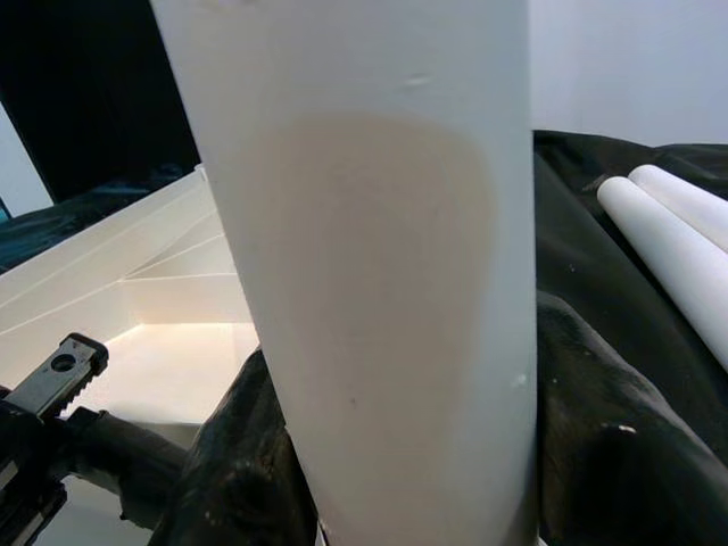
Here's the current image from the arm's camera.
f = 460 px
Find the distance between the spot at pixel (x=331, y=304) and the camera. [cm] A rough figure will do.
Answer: 5
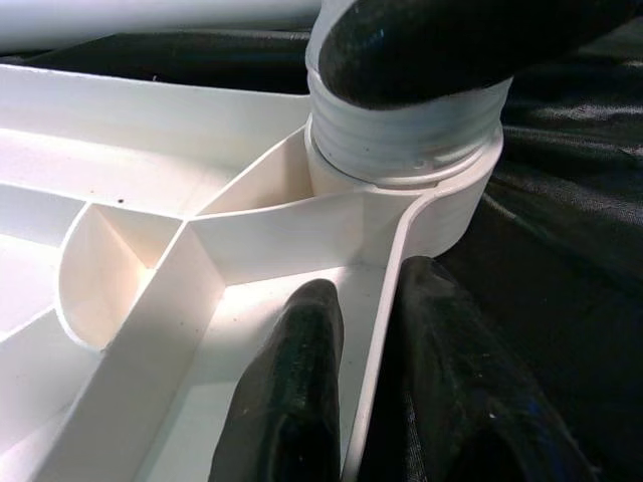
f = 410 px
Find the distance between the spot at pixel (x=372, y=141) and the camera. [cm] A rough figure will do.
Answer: 9
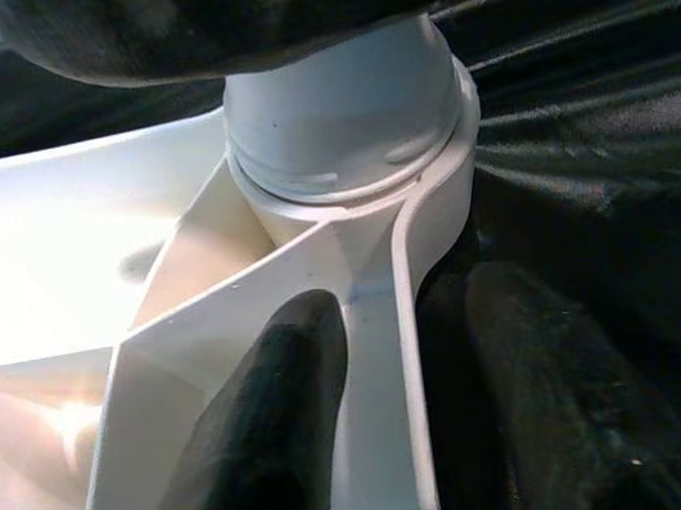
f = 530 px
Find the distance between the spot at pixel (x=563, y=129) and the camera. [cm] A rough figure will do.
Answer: 15
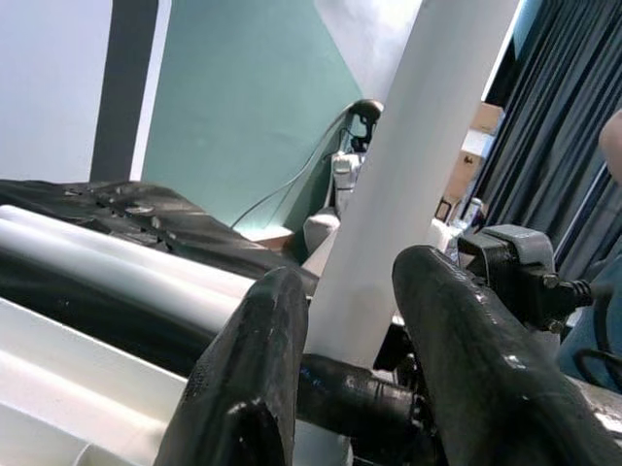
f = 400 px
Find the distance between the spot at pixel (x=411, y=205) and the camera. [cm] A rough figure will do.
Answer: 15
